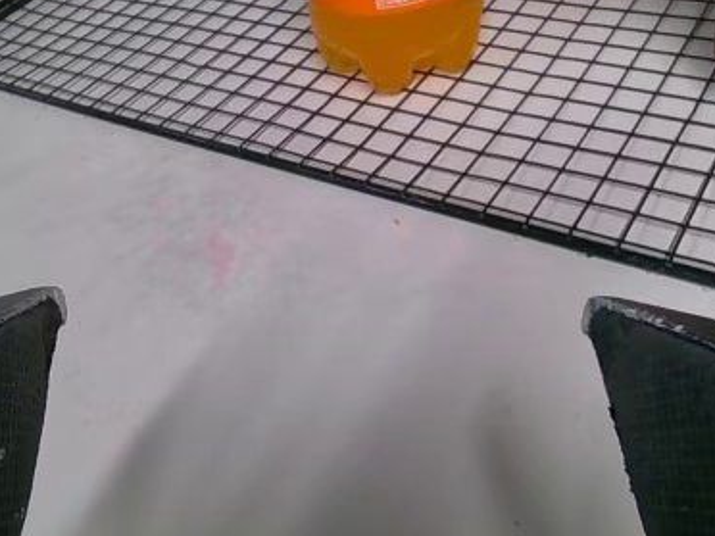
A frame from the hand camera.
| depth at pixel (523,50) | 29.0cm |
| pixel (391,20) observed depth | 25.4cm |
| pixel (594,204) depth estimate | 22.3cm |
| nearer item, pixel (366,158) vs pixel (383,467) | pixel (383,467) |
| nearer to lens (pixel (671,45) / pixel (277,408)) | pixel (277,408) |
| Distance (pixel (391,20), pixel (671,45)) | 10.1cm |
